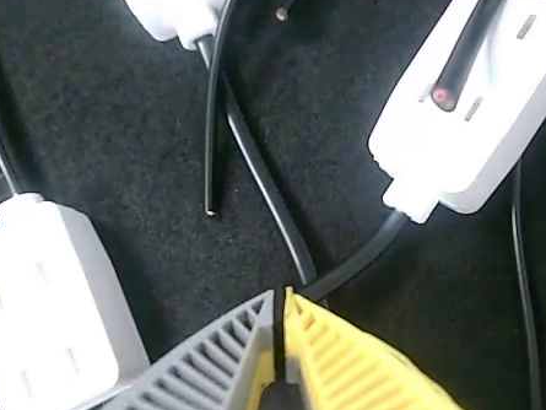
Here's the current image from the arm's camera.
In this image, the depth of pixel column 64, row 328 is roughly 5.1 inches.
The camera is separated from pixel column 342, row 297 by 5.5 inches.
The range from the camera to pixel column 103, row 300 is 5.3 inches.
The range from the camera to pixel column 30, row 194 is 5.8 inches.
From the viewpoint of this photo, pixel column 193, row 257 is 5.8 inches away.
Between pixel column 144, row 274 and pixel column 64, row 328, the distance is 1.0 inches.
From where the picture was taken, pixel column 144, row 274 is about 5.8 inches away.
